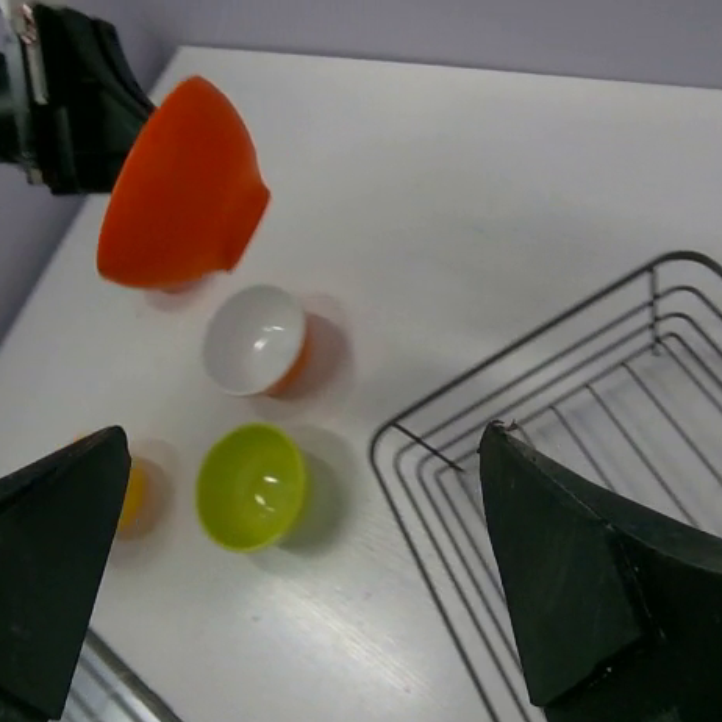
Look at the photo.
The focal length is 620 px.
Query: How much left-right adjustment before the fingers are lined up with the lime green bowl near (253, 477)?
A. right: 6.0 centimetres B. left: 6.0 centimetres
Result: B
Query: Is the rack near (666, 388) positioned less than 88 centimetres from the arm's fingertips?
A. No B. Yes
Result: B
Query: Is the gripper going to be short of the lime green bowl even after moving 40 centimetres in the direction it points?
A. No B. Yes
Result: A
